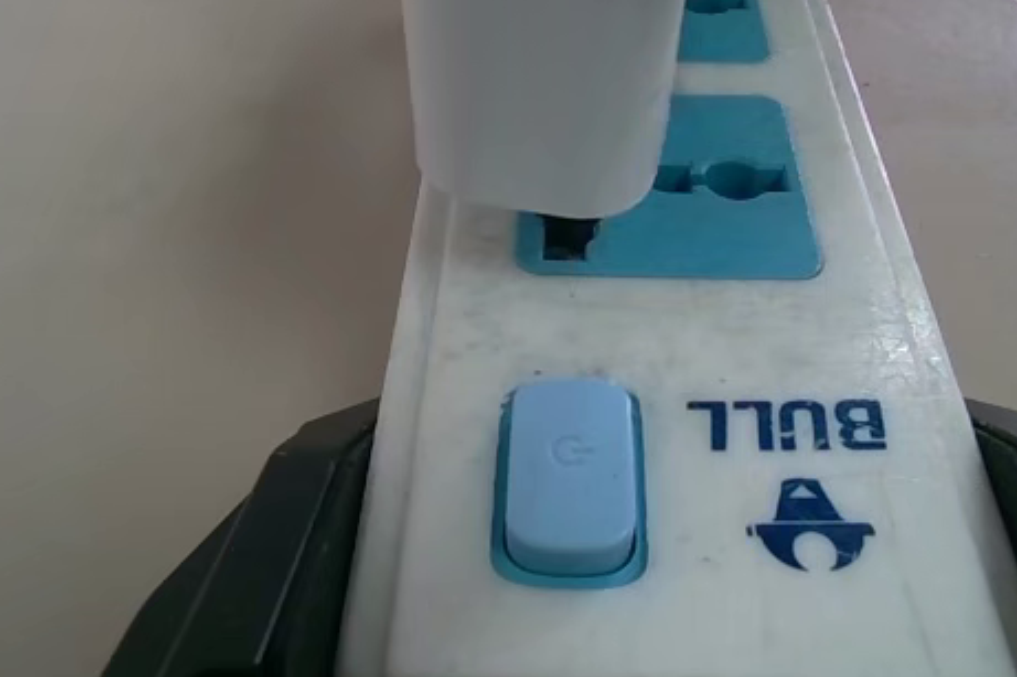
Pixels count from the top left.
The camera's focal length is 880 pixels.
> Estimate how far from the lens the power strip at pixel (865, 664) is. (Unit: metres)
0.068 metres.
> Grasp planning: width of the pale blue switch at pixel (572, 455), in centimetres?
1.2 centimetres.
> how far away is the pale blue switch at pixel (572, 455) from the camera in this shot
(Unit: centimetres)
7.7 centimetres.
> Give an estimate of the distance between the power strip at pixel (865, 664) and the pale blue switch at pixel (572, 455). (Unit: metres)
0.029 metres.
